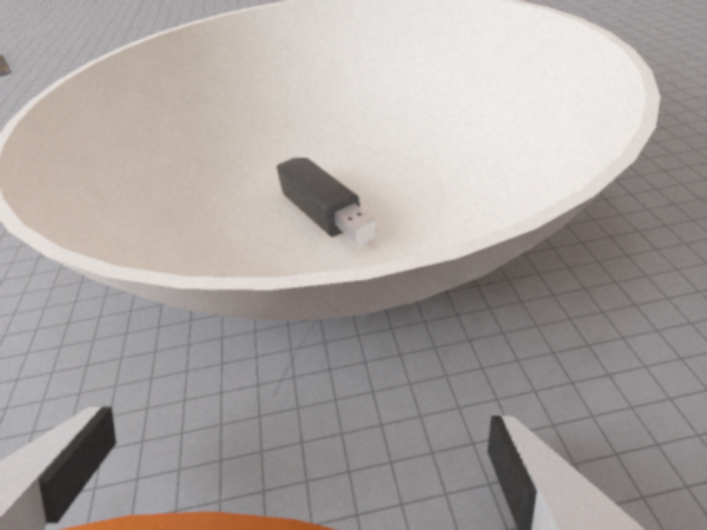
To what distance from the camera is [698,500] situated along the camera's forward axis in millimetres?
102

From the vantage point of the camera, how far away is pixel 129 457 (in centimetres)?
12.1

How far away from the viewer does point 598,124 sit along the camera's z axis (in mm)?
146

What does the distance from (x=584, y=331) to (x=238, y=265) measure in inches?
4.07

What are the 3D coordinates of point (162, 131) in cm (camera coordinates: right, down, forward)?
(-7.5, -5.2, 20.0)

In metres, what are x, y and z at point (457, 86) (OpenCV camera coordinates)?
(0.042, -0.073, 0.208)

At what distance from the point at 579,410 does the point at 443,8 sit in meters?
0.168

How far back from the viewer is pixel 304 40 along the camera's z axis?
0.227 meters

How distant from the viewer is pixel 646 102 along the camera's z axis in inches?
4.85

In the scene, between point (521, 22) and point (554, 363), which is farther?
point (521, 22)

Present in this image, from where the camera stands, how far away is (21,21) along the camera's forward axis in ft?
1.483

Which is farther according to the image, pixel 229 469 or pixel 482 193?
pixel 482 193

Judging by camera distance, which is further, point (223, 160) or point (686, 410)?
point (223, 160)

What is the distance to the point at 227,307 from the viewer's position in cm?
9.8

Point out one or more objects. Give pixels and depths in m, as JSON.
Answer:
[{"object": "plug", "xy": [325, 200], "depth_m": 0.164}, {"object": "bowl", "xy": [348, 100], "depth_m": 0.226}]

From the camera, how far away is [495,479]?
4.29 inches

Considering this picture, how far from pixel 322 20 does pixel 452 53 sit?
6.0cm
